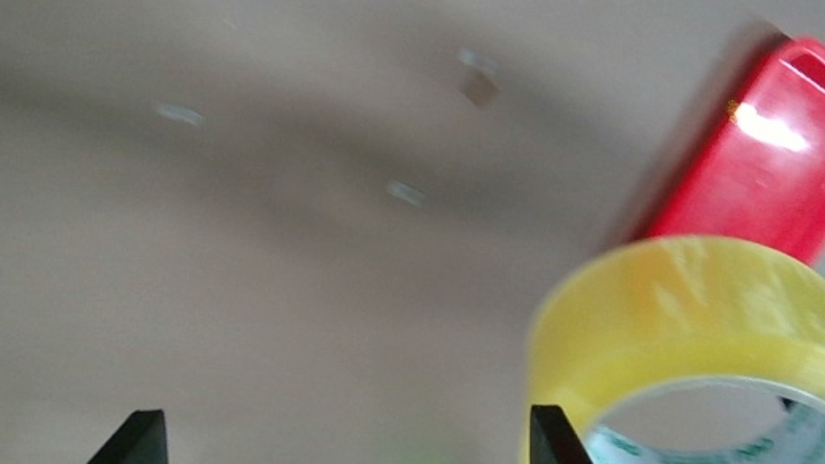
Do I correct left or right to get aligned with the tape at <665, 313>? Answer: right
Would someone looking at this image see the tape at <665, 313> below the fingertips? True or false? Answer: false
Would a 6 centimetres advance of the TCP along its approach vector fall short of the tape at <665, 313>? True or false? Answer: true
